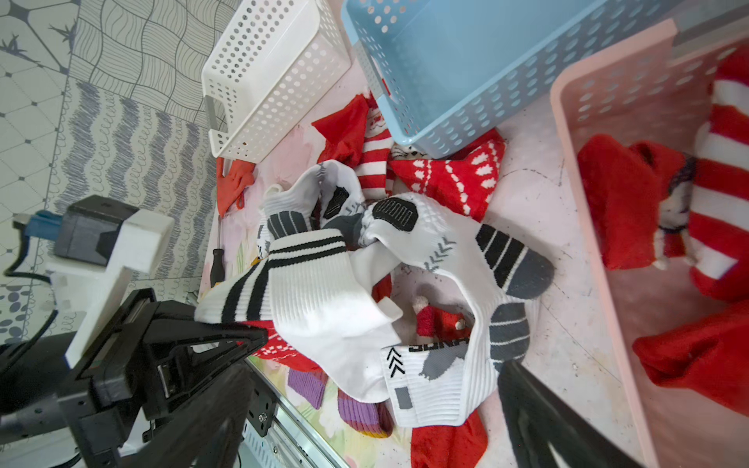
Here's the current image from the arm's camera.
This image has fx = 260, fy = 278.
Tell me which way, left or right, the TCP should go for the pink basket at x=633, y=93.
A: left
B: right
B: right
After a 0.097 m push forward along its pointing axis, is the end effector still shy of the pink basket?
A: No
B: Yes
B: Yes
